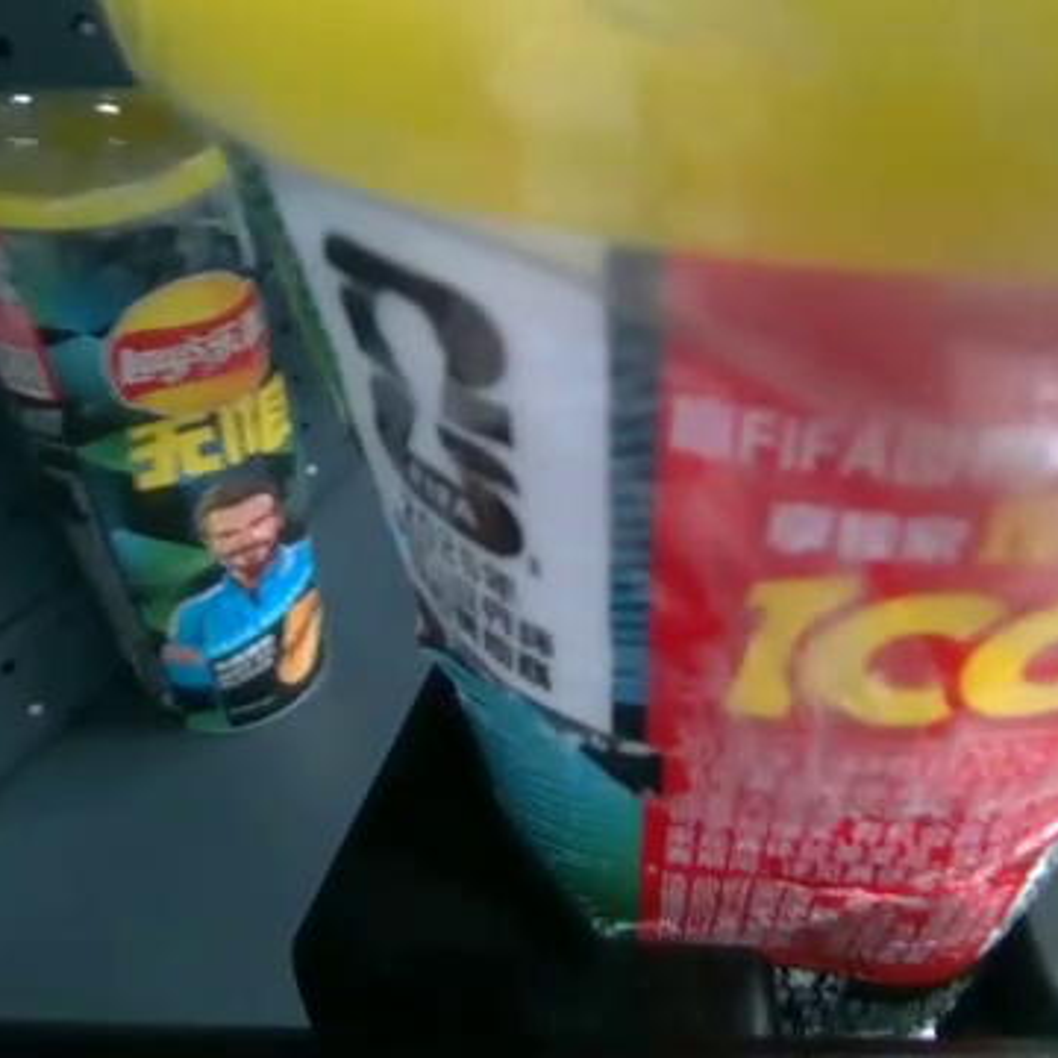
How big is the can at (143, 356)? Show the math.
Actual size ≈ 19.1 cm
Opposite edges: (41, 93), (281, 709)
Size in the image = √((281 − 41)² + (709 − 93)²) = 661 px
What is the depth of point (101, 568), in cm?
27.8
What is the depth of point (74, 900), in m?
0.29
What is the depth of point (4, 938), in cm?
28.2
